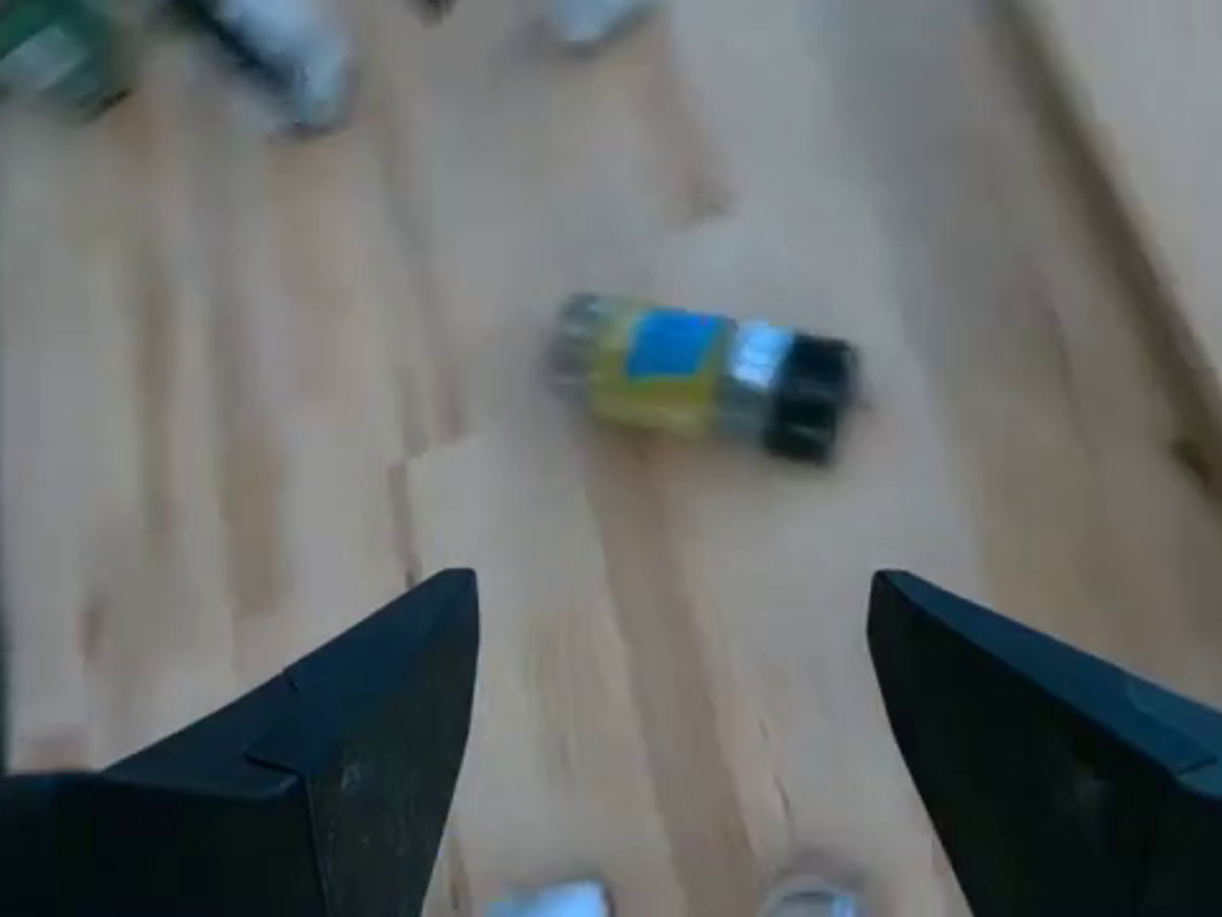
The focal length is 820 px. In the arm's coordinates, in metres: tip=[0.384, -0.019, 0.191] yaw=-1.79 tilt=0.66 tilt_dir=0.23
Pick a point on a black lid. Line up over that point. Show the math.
Black lid: pixel (815, 390)
Spot straight below the gripper: (808, 630)
Offset right in the image ≈ 0.009 m
Offset up in the image ≈ 0.076 m
Image right, in the arm's axes = (cos(yaw), sin(yaw)) = (cos(-1.79), sin(-1.79)) = (-0.217, -0.976)
Image up, in the arm's axes = (-sin(yaw), cos(yaw)) = (0.976, -0.217)
Move = offset right · image right + offset up · image up = 0.009 · (-0.217, -0.976) + 0.076 · (0.976, -0.217) = (0.072, -0.025) m
New position = tip + move = (0.384, -0.019) + (0.072, -0.025) = (0.456, -0.044) m
Length of the move = √(0.072² + (-0.025)²) = 0.076 m
Lined up to begin with (within 0.02 m)? 0.076 ≥ 0.02, so no
